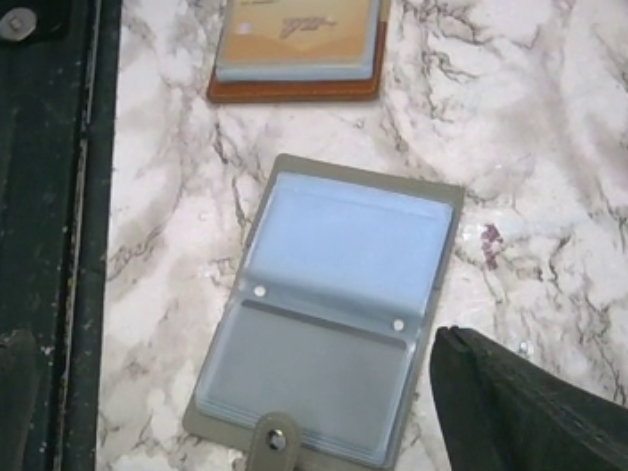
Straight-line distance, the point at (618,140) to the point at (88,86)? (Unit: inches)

roughly 13 in

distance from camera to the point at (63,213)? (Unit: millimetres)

410 mm, roughly.

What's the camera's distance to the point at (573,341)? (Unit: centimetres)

Maybe 33 cm.

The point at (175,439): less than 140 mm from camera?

nope

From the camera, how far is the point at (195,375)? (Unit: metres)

The camera is 0.35 m from the point at (195,375).

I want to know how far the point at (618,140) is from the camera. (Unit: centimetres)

37 cm from the camera.

